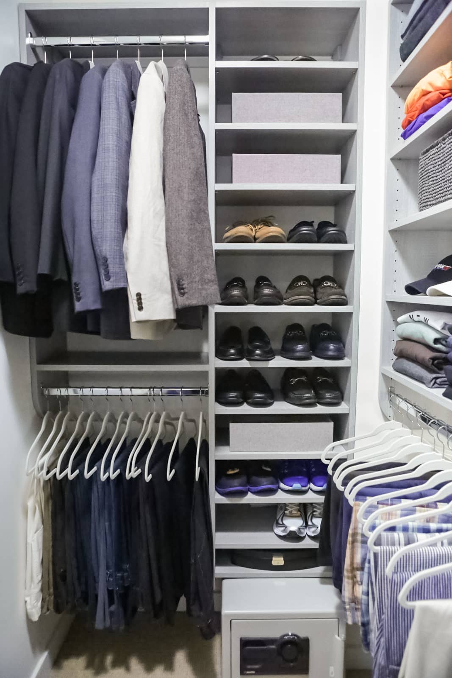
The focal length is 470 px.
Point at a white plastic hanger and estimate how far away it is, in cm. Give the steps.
Pixel: (199, 439)
Endpoints: (196, 482), (200, 388)
Span in the image = sqrt((200 - 196)^2 + (482 - 388)^2) = 94 px
Physical span: about 31.9 cm
Depth = focal length * physical span / span in the image = 470 * 31.9 / 94 = 159.5 cm
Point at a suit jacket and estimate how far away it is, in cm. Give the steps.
Pixel: (186, 197)
Endpoints: (177, 61), (194, 305)
Span in the image = sqrt((194 - 177)^2 + (305 - 61)^2) = 245 px
Physical span: about 64.1 cm
Depth = focal length * physical span / span in the image = 470 * 64.1 / 245 = 123.0 cm
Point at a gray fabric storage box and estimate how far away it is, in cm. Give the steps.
Pixel: (287, 108)
Endpoints: (232, 106), (341, 108)
Span in the image = sqrt((341 - 232)^2 + (108 - 106)^2) = 109 px
Physical span: about 34.4 cm
Depth = focal length * physical span / span in the image = 470 * 34.4 / 109 = 148.3 cm
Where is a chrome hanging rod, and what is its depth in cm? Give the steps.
Pixel: (117, 40)
Endpoints: (25, 42), (208, 39)
Span in the image = sqrt((208 - 25)^2 + (42 - 39)^2) = 183 px
Physical span: about 55.9 cm
Depth = focal length * physical span / span in the image = 470 * 55.9 / 183 = 143.6 cm
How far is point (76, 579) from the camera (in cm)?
144.3
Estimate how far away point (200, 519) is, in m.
1.413
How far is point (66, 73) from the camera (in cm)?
127.4
